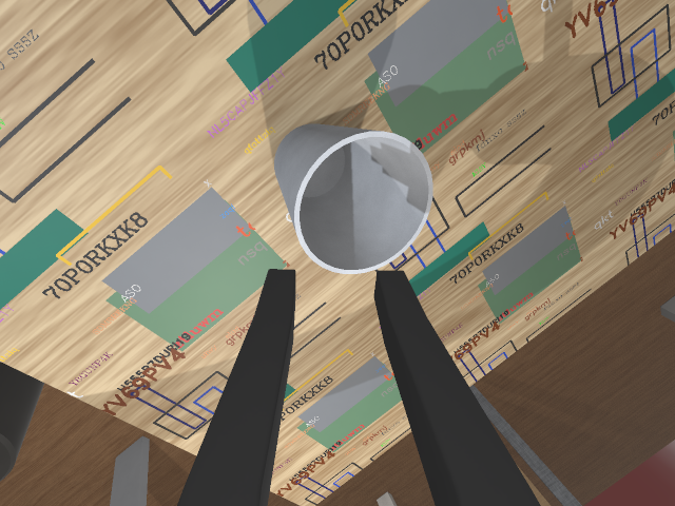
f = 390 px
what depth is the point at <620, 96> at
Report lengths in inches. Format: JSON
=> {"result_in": 15.6}
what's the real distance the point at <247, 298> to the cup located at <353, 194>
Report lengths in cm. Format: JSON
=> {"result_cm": 13.5}
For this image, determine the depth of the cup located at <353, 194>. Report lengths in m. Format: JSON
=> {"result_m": 0.300}
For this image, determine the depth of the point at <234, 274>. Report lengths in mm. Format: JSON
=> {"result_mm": 327}
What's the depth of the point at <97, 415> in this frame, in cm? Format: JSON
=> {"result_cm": 131.3}
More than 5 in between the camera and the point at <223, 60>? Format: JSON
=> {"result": true}
